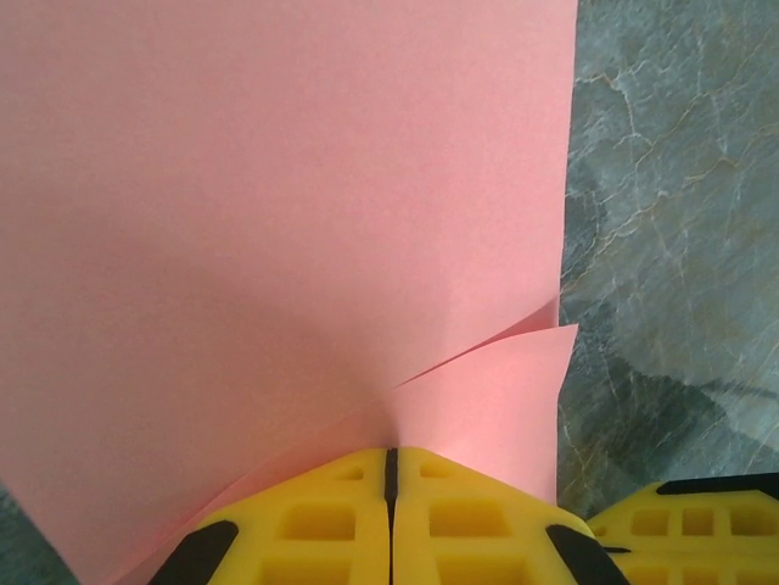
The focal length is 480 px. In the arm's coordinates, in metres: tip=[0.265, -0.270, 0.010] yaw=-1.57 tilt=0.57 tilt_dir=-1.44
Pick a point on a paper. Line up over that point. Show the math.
Paper: at (274, 207)
Spot straight below the gripper: (385, 466)
Gap right in the image ≈ -0.017 m
Gap up in the image ≈ 0.053 m
Image right, in the arm's axes = (cos(yaw), sin(yaw)) = (cos(-1.57), sin(-1.57)) = (0.001, -1.000)
Image up, in the arm's axes = (-sin(yaw), cos(yaw)) = (1.000, 0.001)
Move = gap right × image right + gap up × image up = -0.017 × (0.001, -1.000) + 0.053 × (1.000, 0.001) = (0.053, 0.017) m
New position = tip + move = (0.265, -0.270) + (0.053, 0.017) = (0.318, -0.253) m
Length of the move = √(0.053² + 0.017²) = 0.056 m
Lined up before moving (within 0.02 m)? 0.056 ≥ 0.02, so no
